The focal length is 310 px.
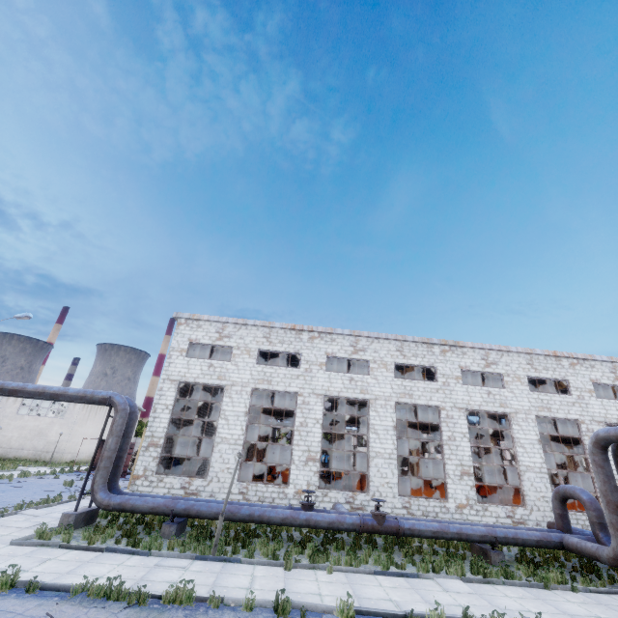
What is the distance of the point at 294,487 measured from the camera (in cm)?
1709

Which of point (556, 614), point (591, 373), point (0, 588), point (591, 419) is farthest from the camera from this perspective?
point (591, 373)

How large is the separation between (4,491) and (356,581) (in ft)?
70.3

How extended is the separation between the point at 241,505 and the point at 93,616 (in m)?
7.68

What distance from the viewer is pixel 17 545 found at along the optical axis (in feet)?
33.1

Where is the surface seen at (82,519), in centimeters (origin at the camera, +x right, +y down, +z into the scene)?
(-927, 864, 1266)

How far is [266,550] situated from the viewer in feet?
36.8

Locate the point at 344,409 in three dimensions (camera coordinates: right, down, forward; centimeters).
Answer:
(418, 1198, 3669)

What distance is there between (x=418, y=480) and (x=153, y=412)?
17.6 m

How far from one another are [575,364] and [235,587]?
2433cm

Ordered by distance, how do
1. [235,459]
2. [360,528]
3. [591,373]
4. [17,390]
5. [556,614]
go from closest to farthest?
[556,614] → [360,528] → [17,390] → [235,459] → [591,373]

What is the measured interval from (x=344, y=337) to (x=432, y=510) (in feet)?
35.8

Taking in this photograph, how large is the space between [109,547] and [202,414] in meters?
17.8

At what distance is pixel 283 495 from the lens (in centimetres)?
1688

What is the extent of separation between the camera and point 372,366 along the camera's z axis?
20281 mm

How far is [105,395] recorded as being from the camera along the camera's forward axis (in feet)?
46.8

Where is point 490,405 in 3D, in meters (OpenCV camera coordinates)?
(11.55, 6.13, 19.72)

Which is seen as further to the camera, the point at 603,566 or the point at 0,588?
the point at 603,566

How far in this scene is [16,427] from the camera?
36219 millimetres

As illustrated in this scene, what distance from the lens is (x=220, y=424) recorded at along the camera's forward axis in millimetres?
18188

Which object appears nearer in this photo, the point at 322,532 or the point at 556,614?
the point at 556,614

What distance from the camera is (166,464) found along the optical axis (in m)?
20.6
